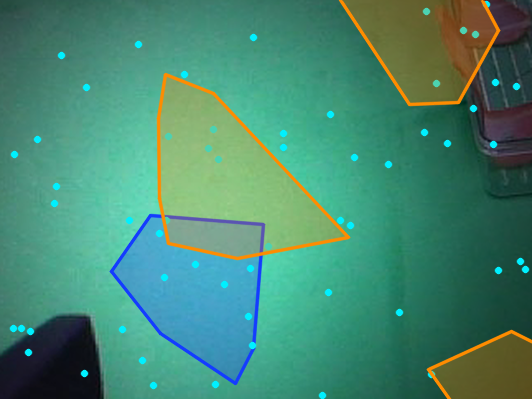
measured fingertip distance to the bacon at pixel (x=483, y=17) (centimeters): 43.4
